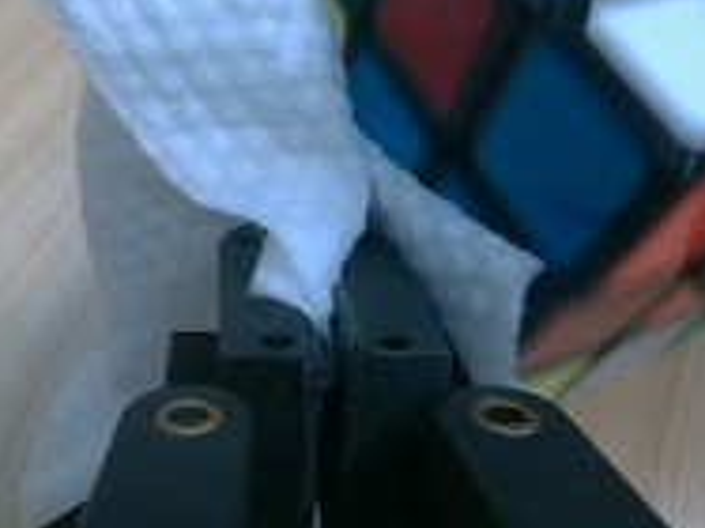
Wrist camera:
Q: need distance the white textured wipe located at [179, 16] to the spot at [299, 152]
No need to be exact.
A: 2 centimetres
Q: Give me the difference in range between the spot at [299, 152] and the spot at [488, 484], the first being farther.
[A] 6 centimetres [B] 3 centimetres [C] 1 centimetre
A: B
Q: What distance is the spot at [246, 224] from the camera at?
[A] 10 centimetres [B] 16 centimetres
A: A
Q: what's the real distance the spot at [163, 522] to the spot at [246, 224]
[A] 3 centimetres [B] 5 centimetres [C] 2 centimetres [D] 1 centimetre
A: B
